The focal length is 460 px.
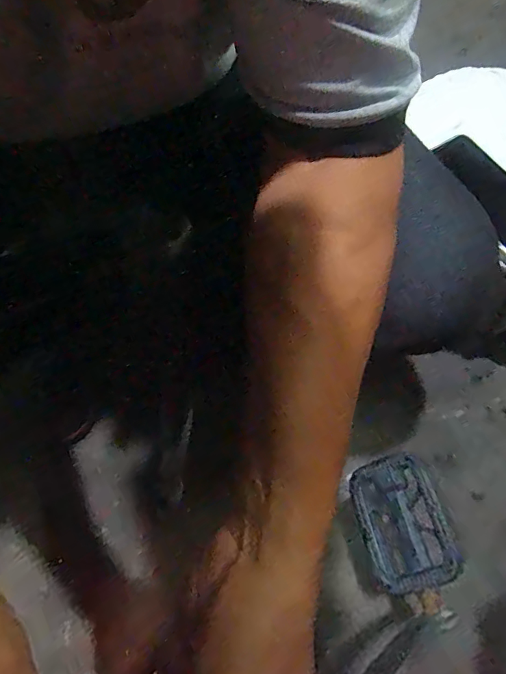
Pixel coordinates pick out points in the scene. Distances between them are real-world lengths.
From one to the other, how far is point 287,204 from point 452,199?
0.410 metres

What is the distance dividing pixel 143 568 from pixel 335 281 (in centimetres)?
46.8

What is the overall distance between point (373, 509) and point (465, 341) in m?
0.346

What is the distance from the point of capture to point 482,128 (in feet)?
1.585

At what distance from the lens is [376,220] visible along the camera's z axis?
0.745ft

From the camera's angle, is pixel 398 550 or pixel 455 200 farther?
pixel 455 200

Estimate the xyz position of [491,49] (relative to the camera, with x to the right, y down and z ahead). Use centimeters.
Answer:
(62.5, -75.5, 105.8)

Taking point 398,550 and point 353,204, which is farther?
point 398,550

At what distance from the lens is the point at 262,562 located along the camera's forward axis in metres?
0.239

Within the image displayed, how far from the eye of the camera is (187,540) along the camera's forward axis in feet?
1.920

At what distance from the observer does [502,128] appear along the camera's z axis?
1.616ft

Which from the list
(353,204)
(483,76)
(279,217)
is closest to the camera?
(353,204)

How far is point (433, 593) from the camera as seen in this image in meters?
0.375

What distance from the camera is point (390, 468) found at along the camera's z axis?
0.413 metres

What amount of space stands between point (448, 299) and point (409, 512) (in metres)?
0.358

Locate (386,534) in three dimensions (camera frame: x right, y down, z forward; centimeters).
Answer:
(10.9, 15.4, 40.2)

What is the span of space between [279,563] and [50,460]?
18.92 inches

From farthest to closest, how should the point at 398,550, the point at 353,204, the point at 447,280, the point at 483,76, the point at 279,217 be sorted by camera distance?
1. the point at 447,280
2. the point at 483,76
3. the point at 398,550
4. the point at 279,217
5. the point at 353,204

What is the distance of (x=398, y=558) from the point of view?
0.393 meters

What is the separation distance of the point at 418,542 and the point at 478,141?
15.90 inches

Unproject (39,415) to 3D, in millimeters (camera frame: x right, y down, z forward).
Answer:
(-278, 92, 650)

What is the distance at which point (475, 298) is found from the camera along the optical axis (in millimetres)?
615

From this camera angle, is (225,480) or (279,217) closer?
(279,217)
